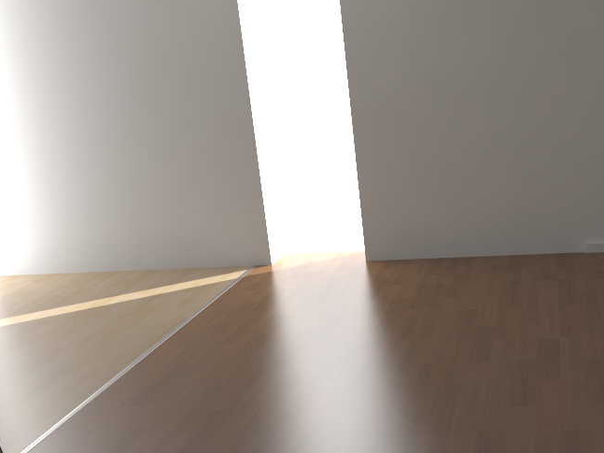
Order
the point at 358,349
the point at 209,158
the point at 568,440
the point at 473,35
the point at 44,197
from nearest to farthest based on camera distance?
1. the point at 568,440
2. the point at 358,349
3. the point at 473,35
4. the point at 209,158
5. the point at 44,197

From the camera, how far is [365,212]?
5748mm

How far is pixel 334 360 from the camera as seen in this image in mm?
4018

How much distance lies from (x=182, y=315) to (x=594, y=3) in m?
3.17

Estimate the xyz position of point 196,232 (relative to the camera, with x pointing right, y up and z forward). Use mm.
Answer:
(-767, -43, 6143)

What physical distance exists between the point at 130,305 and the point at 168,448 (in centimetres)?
221

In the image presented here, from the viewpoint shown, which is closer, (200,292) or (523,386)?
(523,386)

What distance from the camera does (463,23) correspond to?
17.3 ft

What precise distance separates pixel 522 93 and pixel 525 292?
4.50 feet

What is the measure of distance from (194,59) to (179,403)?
287cm

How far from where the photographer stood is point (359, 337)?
4.30m

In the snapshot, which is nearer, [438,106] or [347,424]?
[347,424]

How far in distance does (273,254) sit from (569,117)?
230cm

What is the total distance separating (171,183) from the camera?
20.1 feet

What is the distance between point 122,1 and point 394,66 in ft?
6.42

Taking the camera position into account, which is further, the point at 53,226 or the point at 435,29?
the point at 53,226

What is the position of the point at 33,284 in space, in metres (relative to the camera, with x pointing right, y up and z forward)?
(-1.98, -0.43, 6.30)

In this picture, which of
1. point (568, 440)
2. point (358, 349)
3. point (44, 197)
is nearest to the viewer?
point (568, 440)

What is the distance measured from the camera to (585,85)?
16.9 feet

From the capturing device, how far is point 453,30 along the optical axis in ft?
17.4

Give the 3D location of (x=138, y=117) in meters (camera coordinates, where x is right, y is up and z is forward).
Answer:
(-1.16, 0.78, 6.06)

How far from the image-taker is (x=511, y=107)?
5.31 m

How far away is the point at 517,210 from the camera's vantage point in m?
5.44
